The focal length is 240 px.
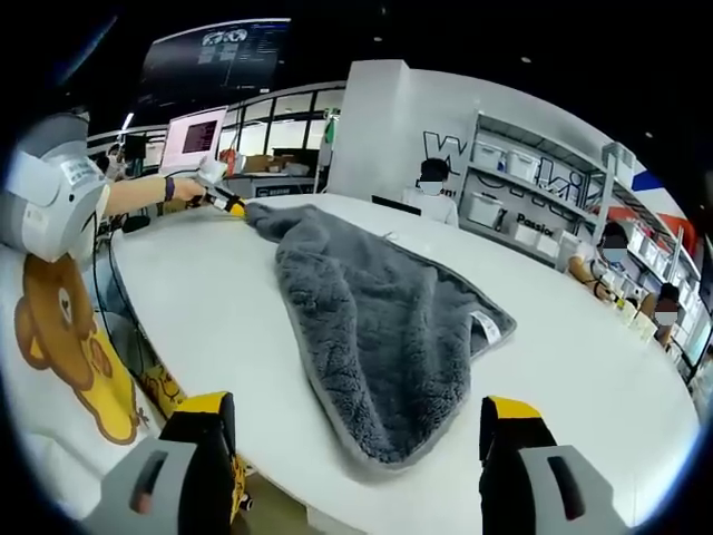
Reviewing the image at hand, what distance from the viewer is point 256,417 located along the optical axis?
144 mm

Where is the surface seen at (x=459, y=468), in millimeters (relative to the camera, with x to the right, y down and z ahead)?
(76, 138, 125)

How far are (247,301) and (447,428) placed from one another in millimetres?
258

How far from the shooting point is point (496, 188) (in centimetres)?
209.7

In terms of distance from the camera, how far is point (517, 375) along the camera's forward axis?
8.74 inches

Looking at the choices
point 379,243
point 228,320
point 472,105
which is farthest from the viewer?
point 472,105

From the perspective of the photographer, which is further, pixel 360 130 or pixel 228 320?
pixel 360 130

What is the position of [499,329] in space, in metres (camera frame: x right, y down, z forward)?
(0.197, 0.060, 0.281)

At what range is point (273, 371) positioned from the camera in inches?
7.44

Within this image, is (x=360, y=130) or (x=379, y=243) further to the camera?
(x=360, y=130)

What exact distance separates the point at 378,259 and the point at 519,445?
0.391 meters

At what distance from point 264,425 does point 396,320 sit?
0.599ft

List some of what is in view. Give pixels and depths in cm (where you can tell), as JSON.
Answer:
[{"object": "bear cartoon", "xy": [61, 322]}, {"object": "screen", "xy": [198, 136], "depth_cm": 57.2}]

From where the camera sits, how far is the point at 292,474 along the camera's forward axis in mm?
112

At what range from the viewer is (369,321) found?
266mm

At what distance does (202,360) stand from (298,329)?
4.16 inches

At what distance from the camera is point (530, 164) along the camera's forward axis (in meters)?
1.408

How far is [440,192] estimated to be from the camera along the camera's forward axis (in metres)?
1.655
